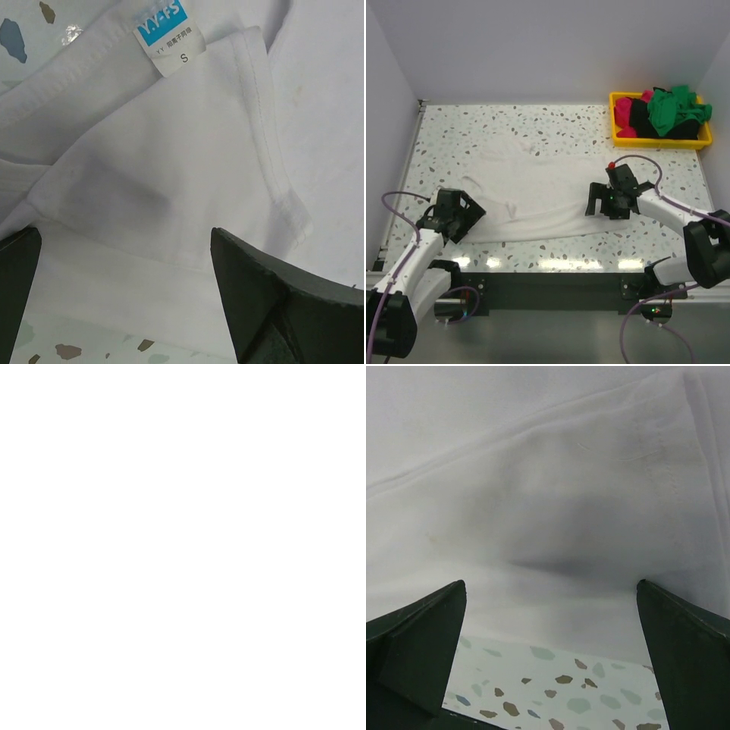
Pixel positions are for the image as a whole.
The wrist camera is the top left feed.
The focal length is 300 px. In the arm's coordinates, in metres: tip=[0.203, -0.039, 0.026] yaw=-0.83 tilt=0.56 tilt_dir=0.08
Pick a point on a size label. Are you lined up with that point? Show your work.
Size label: at (166, 34)
Spot straight below the gripper: (112, 215)
Error right in the image ≈ 0.028 m
Error up in the image ≈ 0.092 m
Image right, in the arm's axes = (cos(yaw), sin(yaw)) = (cos(-0.83), sin(-0.83)) = (0.675, -0.738)
Image up, in the arm's axes = (-sin(yaw), cos(yaw)) = (0.738, 0.675)
Move = error right × image right + error up × image up = 0.028 × (0.675, -0.738) + 0.092 × (0.738, 0.675) = (0.087, 0.041) m
New position = tip + move = (0.203, -0.039) + (0.087, 0.041) = (0.290, 0.002) m
Distance to move = √(0.087² + 0.041²) = 0.096 m
Lined up (within 0.02 m)? 0.096 ≥ 0.02, so no
